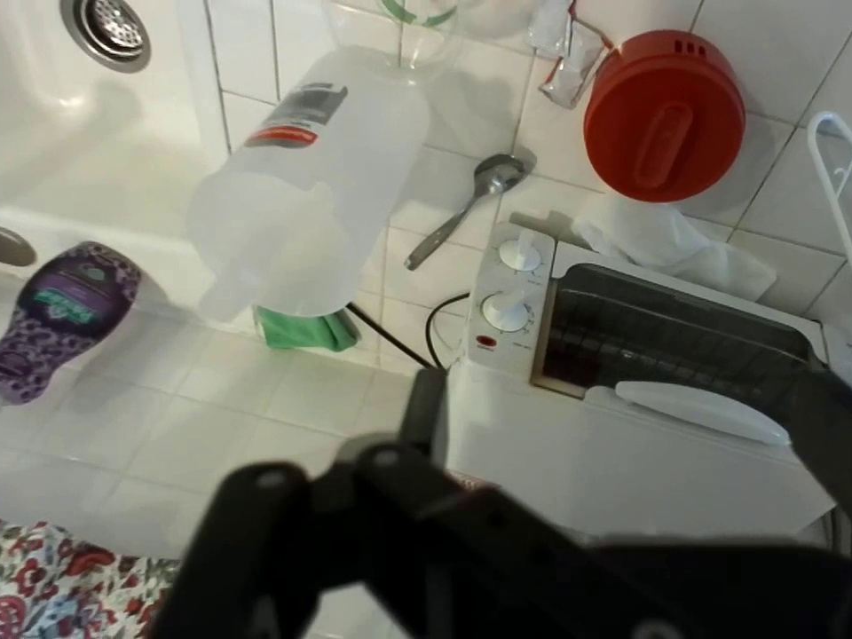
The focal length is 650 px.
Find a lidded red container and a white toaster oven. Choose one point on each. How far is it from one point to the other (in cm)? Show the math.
Lidded red container: at (664, 116), depth ≈ 47.8 cm
White toaster oven: at (664, 486), depth ≈ 59.0 cm
Offset in the image plane ≈ 30.2 cm
Depth offset = 59.0 − 47.8 = 11.2 cm
Distance = √(offset in the image plane² + depth offset²) = √(30.2² + 11.2²) = 32.2 cm
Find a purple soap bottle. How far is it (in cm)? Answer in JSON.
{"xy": [66, 305], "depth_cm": 73.6}
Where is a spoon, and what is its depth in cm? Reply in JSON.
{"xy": [500, 176], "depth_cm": 59.9}
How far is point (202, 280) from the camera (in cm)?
81.7
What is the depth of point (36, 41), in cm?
84.1
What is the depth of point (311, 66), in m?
0.550
